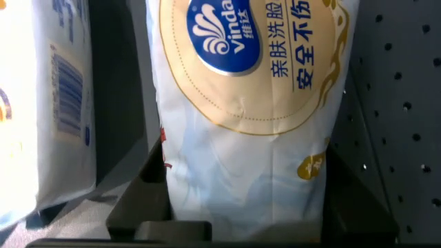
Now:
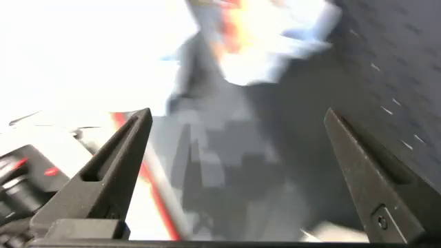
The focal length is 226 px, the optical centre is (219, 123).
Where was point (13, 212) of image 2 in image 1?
out of view
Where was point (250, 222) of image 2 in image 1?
out of view
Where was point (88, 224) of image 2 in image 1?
on the gripper
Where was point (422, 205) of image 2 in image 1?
on the gripper
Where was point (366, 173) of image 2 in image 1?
on the gripper
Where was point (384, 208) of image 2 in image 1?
on the gripper
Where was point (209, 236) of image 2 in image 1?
out of view
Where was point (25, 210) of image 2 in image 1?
out of view
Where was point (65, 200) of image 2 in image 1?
on the gripper
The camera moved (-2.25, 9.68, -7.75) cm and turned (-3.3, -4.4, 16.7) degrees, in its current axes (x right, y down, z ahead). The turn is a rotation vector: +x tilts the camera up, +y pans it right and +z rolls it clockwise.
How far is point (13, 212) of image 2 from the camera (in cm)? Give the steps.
In image 1: out of view, so can't triangulate
Depth: about 78.1 cm
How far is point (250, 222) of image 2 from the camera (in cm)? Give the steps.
In image 1: out of view, so can't triangulate
Depth: about 23.8 cm
